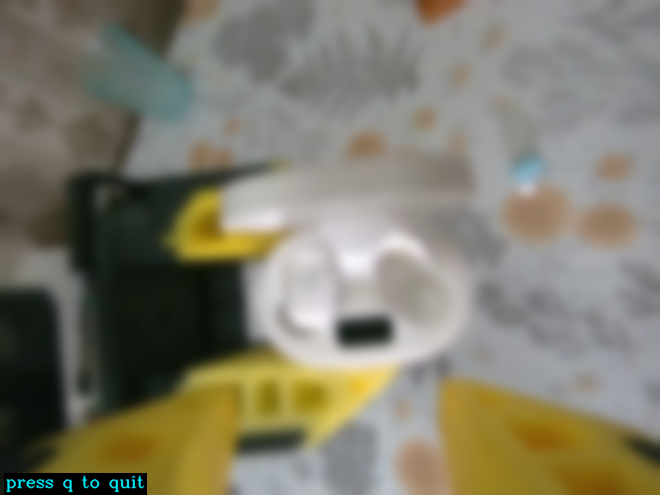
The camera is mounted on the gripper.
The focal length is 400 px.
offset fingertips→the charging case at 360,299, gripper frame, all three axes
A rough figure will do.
0 inches right, 1 inch up, 1 inch forward
